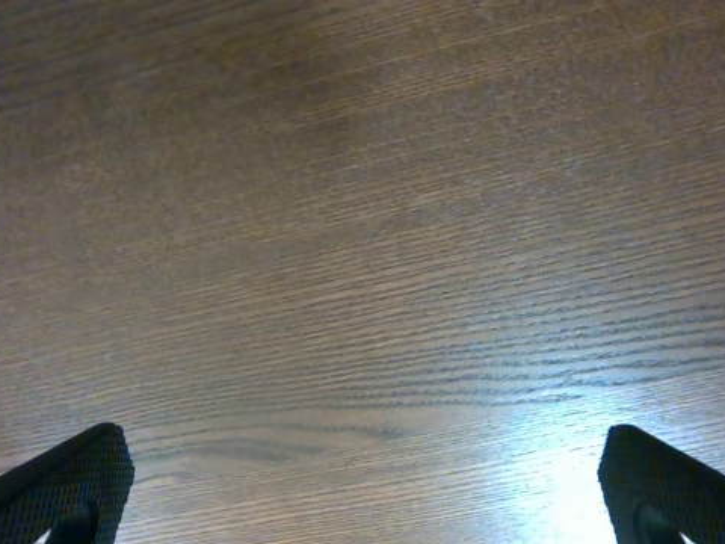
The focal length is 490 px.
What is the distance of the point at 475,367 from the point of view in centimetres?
20.5

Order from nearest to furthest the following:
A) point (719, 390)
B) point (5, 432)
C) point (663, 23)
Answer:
point (663, 23), point (719, 390), point (5, 432)

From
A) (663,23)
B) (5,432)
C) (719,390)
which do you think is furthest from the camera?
(5,432)

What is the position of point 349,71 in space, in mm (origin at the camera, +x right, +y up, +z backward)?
(-5, 77, -188)

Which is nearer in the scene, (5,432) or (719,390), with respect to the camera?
(719,390)

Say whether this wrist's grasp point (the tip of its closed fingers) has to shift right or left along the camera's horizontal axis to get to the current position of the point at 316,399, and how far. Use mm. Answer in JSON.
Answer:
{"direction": "left", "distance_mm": 20}

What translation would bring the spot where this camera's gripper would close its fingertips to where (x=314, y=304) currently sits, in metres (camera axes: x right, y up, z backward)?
(-0.020, 0.021, -0.110)

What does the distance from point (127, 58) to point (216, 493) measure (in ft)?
0.621

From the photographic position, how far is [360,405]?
0.692 feet

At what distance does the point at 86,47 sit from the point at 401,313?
0.539 ft

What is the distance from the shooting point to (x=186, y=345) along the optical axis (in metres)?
0.211

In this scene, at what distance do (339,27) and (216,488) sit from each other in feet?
0.666

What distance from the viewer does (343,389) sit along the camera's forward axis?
0.689 ft

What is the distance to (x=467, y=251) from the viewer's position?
19.7cm

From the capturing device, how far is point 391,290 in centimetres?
20.2

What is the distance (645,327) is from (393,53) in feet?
0.486

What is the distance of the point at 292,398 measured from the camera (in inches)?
8.35

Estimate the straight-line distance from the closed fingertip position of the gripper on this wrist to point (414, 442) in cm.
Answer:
12.6

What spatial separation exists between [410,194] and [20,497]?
15.7 cm

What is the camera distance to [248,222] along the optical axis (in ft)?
0.657

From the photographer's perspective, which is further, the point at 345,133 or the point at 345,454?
the point at 345,454

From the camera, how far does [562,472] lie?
0.692 feet

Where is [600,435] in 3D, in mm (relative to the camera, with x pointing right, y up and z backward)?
(101, -70, -207)

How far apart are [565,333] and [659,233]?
0.053m

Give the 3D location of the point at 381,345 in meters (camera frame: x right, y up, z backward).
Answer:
(0.008, -0.031, -0.206)

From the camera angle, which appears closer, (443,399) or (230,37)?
(230,37)

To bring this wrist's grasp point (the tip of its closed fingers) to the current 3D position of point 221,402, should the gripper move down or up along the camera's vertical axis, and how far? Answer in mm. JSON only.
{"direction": "down", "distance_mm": 23}
